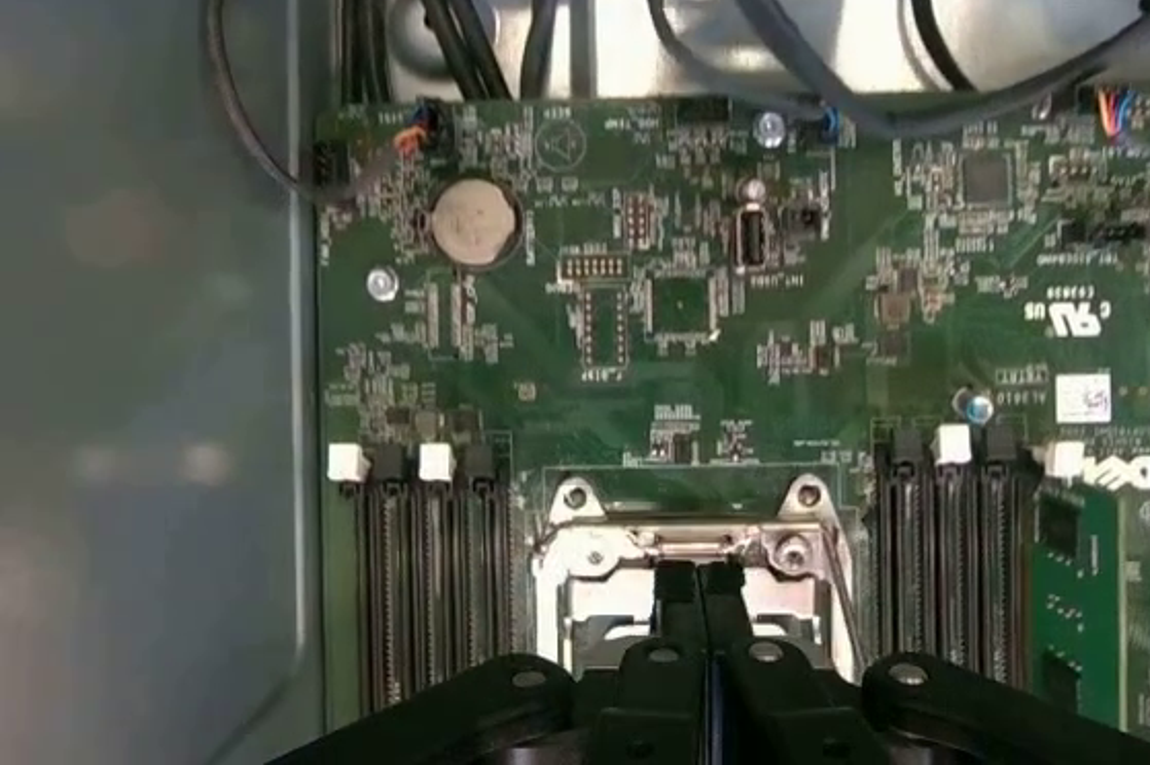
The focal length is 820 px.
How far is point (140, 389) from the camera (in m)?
0.134
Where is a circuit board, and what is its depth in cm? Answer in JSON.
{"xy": [688, 303], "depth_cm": 19.6}
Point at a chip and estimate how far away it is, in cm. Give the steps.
Position in the image: (984, 169)
Edges: (985, 153), (985, 204)
Apparent size = 204 - 153 = 51 px
True size: about 1.2 cm
Depth = focal length * true size / apparent size = 820 * 1.2 / 51 = 19.3 cm
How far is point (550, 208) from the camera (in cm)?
19.7
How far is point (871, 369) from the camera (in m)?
0.195
